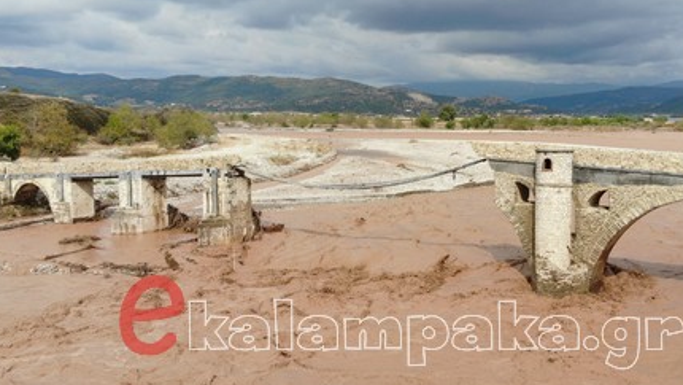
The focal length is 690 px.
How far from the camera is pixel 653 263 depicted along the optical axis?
786 inches

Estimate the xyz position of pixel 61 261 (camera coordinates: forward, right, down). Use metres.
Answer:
(24.23, -9.48, 2.37)

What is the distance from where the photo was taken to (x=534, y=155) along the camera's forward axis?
1664 centimetres

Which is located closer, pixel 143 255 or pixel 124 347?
pixel 124 347

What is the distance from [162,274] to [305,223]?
8705 millimetres

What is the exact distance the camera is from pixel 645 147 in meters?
65.0

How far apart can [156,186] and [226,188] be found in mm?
5036

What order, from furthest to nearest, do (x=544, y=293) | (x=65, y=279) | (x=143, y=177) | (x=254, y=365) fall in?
(x=143, y=177)
(x=65, y=279)
(x=544, y=293)
(x=254, y=365)

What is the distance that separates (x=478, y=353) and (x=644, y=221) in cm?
1506

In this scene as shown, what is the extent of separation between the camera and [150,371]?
13.8 metres

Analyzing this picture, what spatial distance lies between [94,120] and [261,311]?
2346 inches

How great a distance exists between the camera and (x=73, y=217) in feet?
102

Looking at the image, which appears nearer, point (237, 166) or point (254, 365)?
point (254, 365)

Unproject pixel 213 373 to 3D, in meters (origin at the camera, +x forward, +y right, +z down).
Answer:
(13.58, -2.48, 3.52)

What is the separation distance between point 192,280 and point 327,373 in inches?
349

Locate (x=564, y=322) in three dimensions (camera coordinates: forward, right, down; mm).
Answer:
(15146, 5059, 2938)

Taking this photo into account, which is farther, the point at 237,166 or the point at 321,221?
the point at 321,221

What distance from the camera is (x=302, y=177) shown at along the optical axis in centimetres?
4663

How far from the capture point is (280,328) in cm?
1613

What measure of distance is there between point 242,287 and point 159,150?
42515 mm

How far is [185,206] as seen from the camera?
35820 millimetres

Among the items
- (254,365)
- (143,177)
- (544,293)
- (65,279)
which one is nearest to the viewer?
(254,365)

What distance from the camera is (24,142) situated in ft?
170
